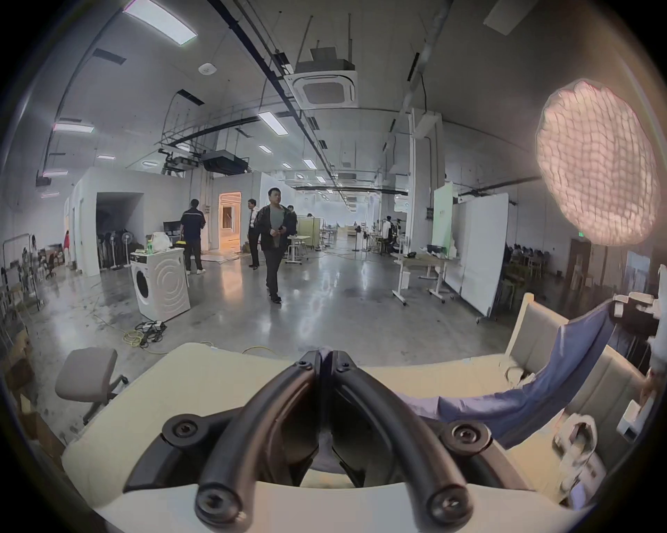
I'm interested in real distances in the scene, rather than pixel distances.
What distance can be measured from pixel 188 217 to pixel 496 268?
18.591 feet

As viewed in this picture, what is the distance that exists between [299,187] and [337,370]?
7.435 metres

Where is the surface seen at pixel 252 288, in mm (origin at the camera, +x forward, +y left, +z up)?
(3327, 1460, -381)

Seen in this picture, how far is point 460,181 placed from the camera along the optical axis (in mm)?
5558

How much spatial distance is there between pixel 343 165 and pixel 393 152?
2061 mm

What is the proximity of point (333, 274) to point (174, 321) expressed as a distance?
330.2 centimetres

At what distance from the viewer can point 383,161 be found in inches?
264.81

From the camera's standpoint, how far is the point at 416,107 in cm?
404.0

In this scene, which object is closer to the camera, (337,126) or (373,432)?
(373,432)

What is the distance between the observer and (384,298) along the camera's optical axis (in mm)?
3149

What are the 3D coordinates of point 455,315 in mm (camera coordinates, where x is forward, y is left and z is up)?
(2460, -1768, -707)

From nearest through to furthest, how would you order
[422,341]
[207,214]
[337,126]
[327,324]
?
[422,341] < [327,324] < [337,126] < [207,214]

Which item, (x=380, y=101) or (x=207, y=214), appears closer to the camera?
(x=380, y=101)

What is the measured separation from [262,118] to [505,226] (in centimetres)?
469.4

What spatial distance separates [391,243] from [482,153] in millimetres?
4952

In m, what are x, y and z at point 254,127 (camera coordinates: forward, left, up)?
(5.113, 2.613, 4.609)

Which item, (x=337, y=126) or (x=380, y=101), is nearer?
(x=380, y=101)

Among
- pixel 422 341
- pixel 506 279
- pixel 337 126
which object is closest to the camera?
pixel 422 341

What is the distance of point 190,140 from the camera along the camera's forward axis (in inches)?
167.76

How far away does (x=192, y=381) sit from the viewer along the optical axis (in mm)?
638

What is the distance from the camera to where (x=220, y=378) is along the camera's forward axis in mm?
703

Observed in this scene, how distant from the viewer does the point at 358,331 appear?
2.096 m

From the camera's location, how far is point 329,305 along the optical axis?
2840mm
